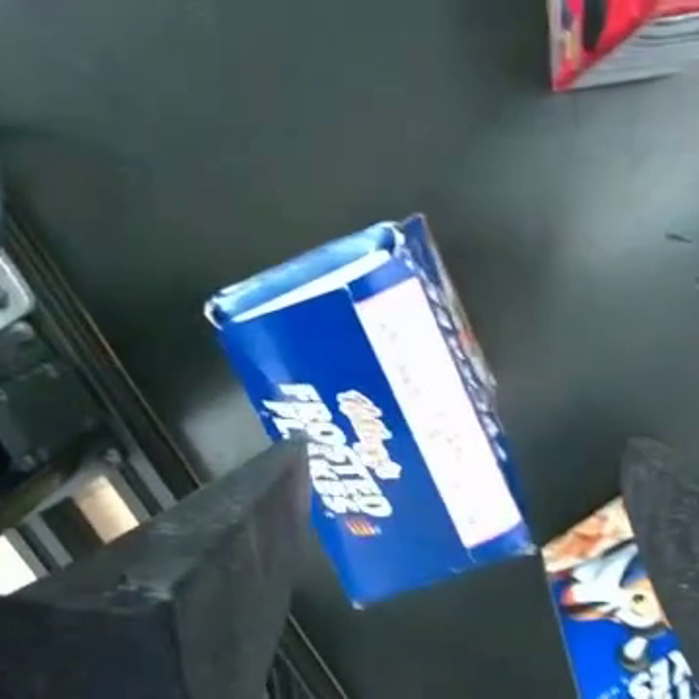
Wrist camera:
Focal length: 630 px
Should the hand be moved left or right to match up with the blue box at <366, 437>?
left
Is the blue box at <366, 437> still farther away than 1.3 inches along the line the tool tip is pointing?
No
